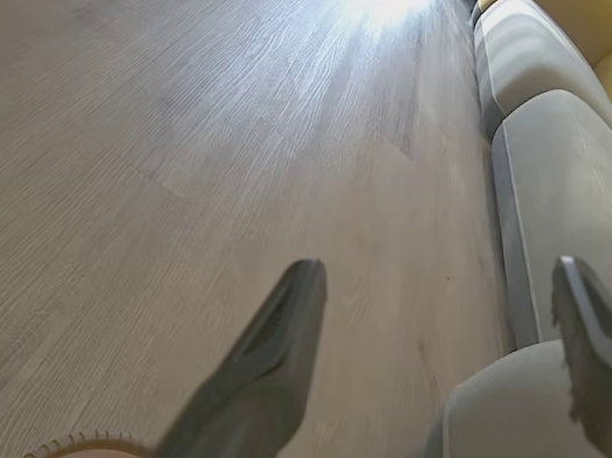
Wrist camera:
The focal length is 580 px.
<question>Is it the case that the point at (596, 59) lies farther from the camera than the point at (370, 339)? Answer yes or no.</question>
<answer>Yes</answer>
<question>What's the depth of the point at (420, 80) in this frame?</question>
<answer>Looks like 175.2 centimetres.</answer>
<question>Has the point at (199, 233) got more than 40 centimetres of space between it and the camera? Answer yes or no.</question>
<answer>Yes</answer>
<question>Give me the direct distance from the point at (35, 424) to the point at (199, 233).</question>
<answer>Somewhere around 31.3 centimetres.</answer>
